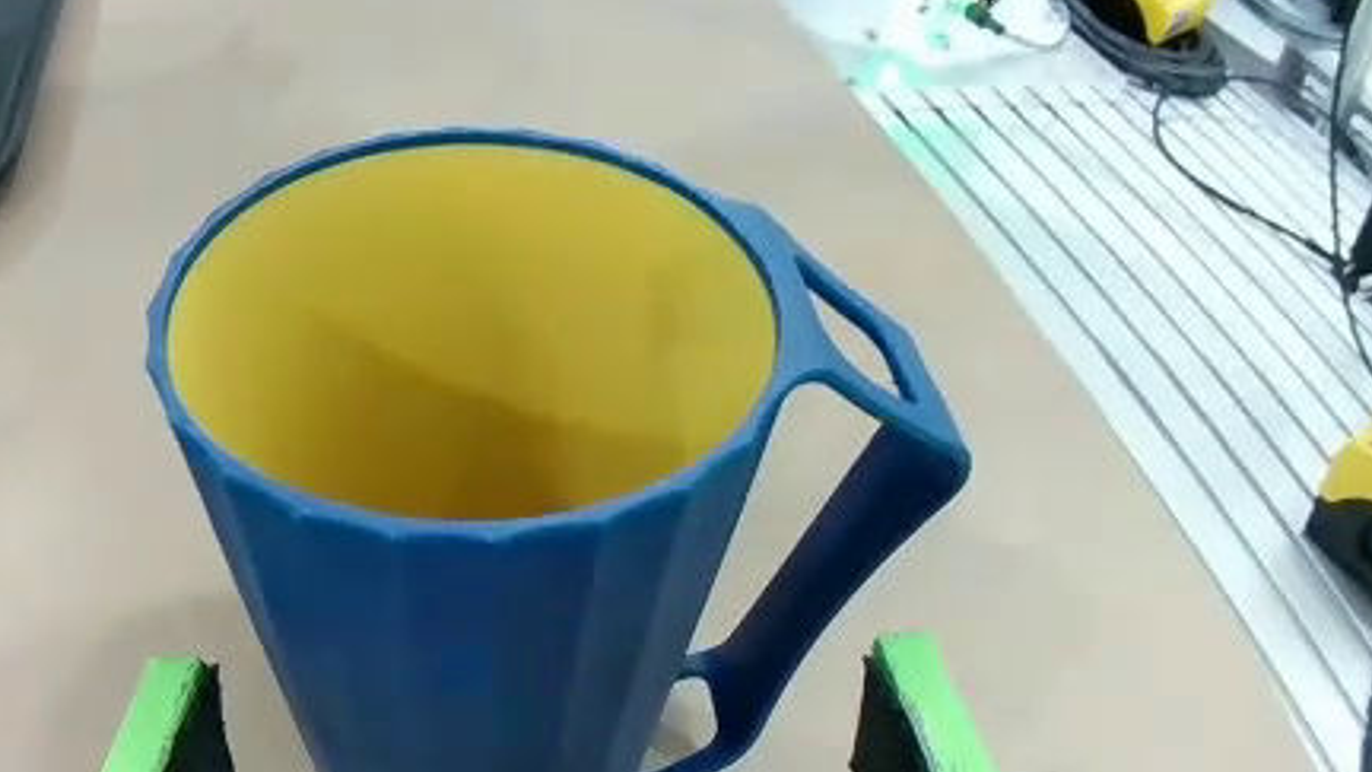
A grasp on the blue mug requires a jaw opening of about 94 millimeters.
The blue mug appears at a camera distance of 188 millimeters.
